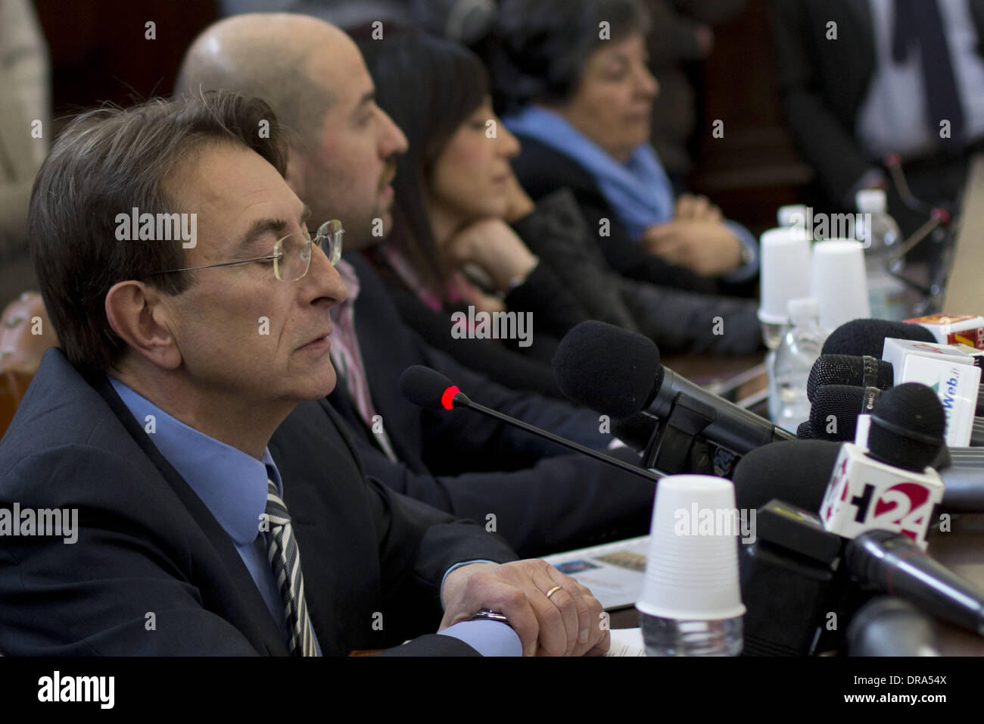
The eyeglasses vs the stacked plastic cup @ column 692, row 569: is the first one nearer the camera?
Answer:
No
In the actual world, point column 807, row 567 is how far from the black foam windscreen @ column 871, row 336? (in m) Leave out the unit.
Answer:
0.33
In this picture, how far from the camera is the black foam windscreen @ column 871, row 336? (in m) Leave out the unit.
Answer:
1.28
Hey, which is nearer the camera, the blue fabric garment @ column 249, row 502 or point column 703, row 600?
Answer:
point column 703, row 600
Point column 2, row 594 or point column 807, row 567: which one is farther away from the camera?
Answer:
point column 2, row 594
Estimate depth: the black microphone @ column 451, row 396. (in m) Leave out the unit.
Answer:
1.31
